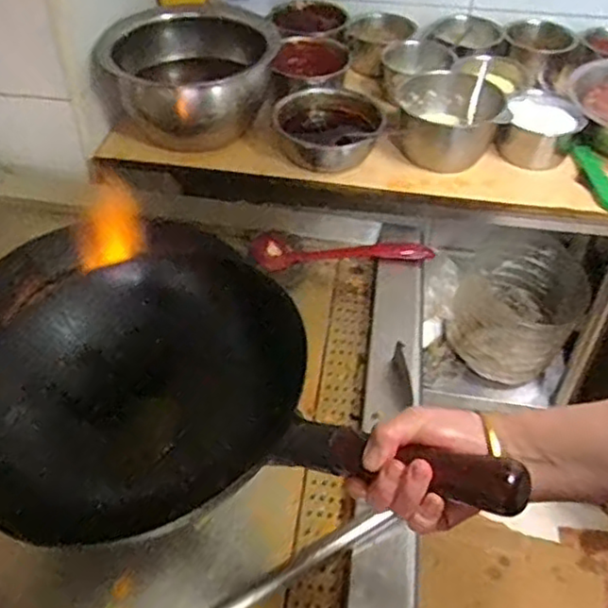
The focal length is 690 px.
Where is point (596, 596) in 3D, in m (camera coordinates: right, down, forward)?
(0.609, 0.609, 1.448)

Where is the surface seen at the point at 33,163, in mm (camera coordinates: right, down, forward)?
(-455, -236, 1144)

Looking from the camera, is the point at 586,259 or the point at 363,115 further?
the point at 586,259

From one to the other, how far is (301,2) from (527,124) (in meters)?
0.562

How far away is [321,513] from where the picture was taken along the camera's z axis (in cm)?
77.9

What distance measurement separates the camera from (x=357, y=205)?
115.2cm

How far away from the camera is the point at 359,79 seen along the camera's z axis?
4.292 ft

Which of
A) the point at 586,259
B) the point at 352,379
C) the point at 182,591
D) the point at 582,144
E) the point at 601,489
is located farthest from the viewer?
the point at 586,259

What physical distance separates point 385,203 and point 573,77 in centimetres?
46.1

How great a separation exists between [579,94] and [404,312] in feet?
2.072

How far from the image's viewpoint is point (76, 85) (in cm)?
106.7

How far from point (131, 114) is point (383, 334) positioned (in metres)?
0.541

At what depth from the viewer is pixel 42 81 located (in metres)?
1.064

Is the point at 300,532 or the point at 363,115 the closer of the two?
the point at 300,532

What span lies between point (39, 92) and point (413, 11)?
2.395ft

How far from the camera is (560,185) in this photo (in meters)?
1.107

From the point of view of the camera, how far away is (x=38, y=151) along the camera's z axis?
1131mm

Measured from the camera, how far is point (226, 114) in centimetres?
109.7

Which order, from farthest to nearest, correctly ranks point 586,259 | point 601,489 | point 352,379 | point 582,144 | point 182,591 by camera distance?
point 586,259 → point 582,144 → point 352,379 → point 182,591 → point 601,489

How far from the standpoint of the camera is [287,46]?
1.258 meters

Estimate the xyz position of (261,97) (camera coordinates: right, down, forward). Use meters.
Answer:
(-0.070, -0.332, 1.100)

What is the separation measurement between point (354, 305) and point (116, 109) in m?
0.495

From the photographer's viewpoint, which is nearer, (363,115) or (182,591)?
(182,591)
